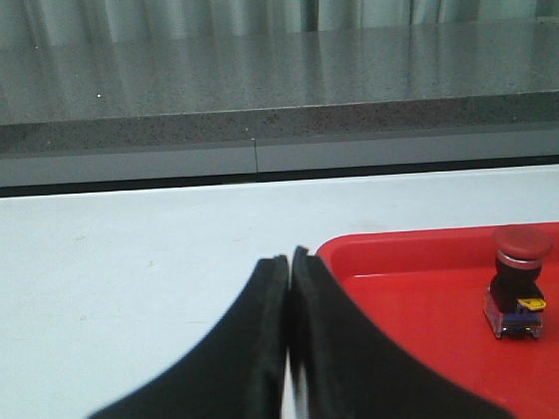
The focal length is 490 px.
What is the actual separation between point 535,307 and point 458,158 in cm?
30.5

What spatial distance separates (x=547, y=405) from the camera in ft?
1.009

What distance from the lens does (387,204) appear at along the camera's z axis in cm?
55.0

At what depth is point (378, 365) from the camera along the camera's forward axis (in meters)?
0.069

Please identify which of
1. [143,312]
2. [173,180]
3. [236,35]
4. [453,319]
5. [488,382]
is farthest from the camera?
[236,35]

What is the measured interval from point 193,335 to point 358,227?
0.207 metres

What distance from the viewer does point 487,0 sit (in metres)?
1.041

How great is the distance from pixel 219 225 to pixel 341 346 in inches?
18.20

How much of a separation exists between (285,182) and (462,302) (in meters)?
0.281

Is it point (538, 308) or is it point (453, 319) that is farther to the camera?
point (453, 319)

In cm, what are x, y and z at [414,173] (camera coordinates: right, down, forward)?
(17.1, -4.6, 61.7)

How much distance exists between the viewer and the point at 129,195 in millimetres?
610

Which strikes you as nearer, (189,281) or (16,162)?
(189,281)

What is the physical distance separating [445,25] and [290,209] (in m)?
0.689

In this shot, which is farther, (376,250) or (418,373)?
(376,250)

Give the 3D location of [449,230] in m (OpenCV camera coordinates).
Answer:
(0.149, 0.019, 0.432)

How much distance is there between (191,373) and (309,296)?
31mm

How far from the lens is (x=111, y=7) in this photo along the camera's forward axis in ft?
3.293

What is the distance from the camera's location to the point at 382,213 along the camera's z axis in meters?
0.531

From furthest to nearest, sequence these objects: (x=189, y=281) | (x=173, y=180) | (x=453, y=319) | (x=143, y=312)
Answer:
(x=173, y=180)
(x=189, y=281)
(x=143, y=312)
(x=453, y=319)

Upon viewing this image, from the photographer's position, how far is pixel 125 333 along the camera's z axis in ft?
1.296

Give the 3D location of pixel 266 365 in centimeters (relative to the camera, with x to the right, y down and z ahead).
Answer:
(-0.2, 2.1, 6.9)

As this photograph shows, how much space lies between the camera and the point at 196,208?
56.9 centimetres
